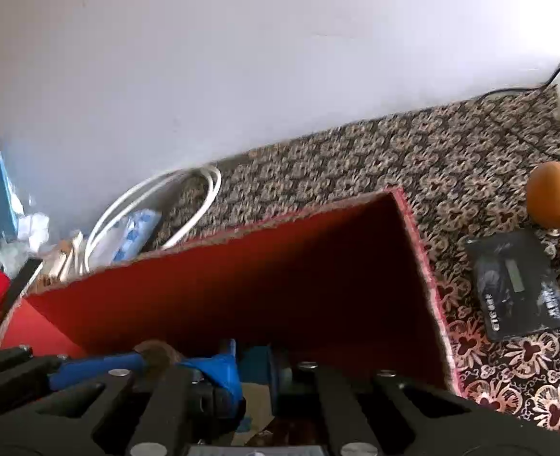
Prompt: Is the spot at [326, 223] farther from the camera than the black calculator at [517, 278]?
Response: no

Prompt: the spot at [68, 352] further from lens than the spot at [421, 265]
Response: yes

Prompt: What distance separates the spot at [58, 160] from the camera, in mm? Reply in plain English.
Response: That's 600 millimeters.

